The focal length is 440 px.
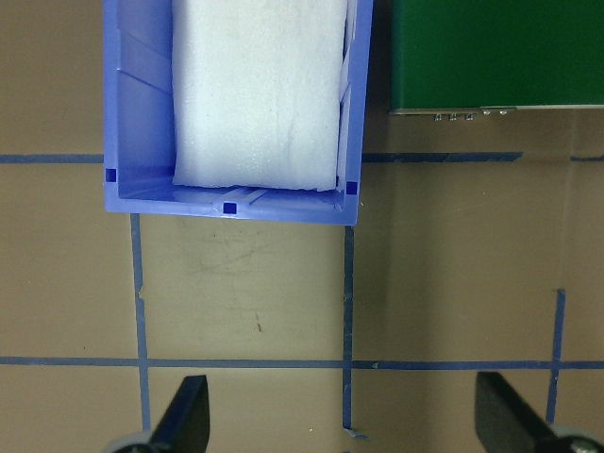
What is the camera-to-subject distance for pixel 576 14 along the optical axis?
15.05 inches

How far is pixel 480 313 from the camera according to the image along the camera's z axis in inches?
19.60

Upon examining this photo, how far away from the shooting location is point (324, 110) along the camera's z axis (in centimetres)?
43.4

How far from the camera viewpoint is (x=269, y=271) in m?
0.495

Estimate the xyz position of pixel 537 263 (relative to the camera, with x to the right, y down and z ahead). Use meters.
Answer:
(0.260, 0.040, 0.488)

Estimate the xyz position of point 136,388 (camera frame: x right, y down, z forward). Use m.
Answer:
(-0.200, 0.191, 0.520)

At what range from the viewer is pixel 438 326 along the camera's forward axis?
1.643 ft

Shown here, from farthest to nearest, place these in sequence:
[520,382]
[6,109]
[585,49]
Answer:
[520,382] → [6,109] → [585,49]

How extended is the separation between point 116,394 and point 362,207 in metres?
0.367

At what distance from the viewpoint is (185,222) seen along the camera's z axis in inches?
19.23

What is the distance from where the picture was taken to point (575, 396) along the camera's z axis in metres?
0.511

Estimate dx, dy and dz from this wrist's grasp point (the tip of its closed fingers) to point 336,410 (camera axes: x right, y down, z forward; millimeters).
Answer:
(25, 158, 358)

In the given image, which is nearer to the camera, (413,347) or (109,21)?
(109,21)

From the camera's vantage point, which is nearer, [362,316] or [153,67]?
[153,67]

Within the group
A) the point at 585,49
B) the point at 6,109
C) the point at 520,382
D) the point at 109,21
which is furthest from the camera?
the point at 520,382

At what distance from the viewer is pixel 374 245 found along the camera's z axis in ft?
1.602

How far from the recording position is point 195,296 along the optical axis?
50.1 cm

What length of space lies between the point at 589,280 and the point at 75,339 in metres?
0.594

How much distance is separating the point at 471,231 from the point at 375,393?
21.8 centimetres

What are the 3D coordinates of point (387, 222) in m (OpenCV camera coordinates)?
(0.092, -0.007, 0.484)

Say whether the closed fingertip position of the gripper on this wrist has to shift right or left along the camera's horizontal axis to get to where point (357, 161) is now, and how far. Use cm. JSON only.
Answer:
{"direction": "right", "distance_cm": 2.8}

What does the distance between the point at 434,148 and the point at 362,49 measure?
0.180 metres

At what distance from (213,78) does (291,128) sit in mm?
90

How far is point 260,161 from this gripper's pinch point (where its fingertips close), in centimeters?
31.4

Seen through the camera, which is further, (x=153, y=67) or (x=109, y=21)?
(x=153, y=67)

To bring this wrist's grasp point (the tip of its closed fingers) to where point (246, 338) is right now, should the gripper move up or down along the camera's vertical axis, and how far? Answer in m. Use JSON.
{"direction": "down", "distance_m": 0.070}

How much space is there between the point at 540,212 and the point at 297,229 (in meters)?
0.267
